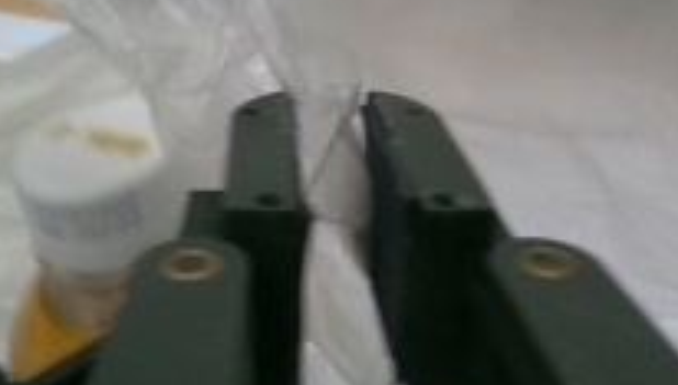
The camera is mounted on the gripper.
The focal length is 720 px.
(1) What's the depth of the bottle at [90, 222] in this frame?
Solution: about 10.4 cm
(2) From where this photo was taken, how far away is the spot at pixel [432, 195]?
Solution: about 8.5 cm
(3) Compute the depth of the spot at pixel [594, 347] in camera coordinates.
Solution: about 6.5 cm
